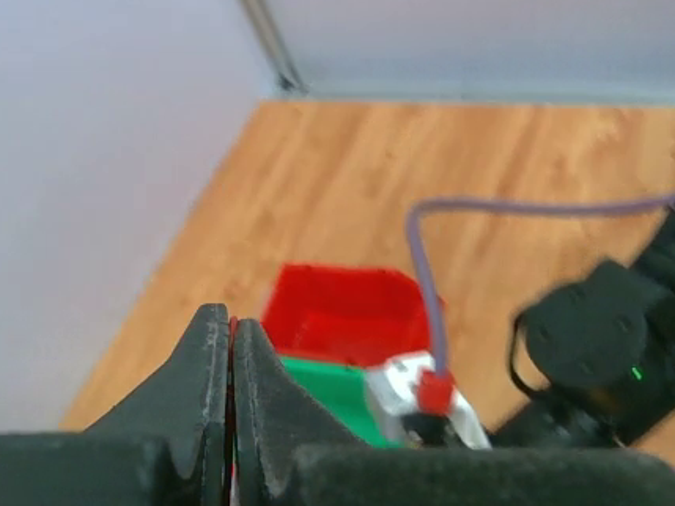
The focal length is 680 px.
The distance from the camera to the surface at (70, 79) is 31.4 inches.
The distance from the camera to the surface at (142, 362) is 34.9 inches.
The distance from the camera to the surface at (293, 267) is 31.4 inches.
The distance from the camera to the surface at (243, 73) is 43.0 inches.
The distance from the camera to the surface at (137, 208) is 36.6 inches.
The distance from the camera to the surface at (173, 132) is 38.3 inches.
